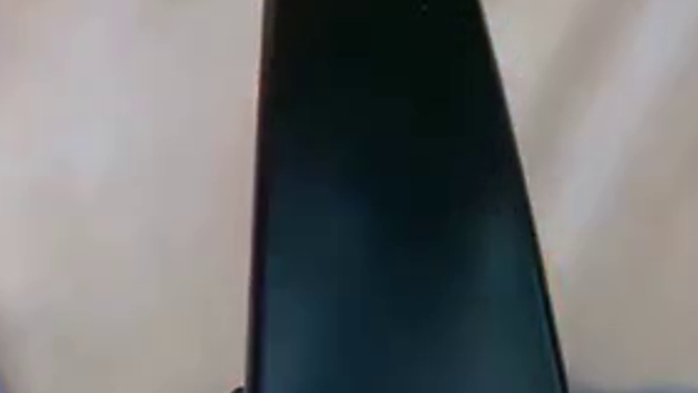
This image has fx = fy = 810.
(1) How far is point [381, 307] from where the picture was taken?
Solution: 8.0 cm.
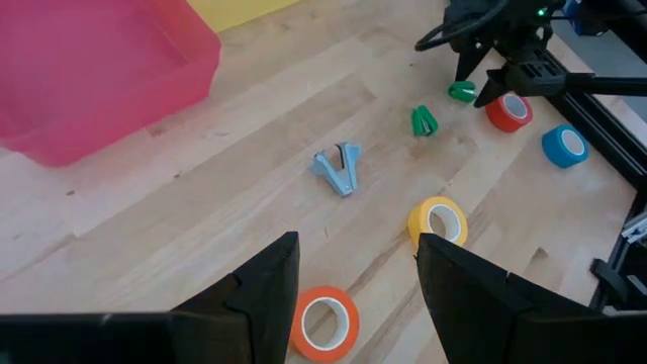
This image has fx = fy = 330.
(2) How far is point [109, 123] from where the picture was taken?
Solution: 27.7 cm.
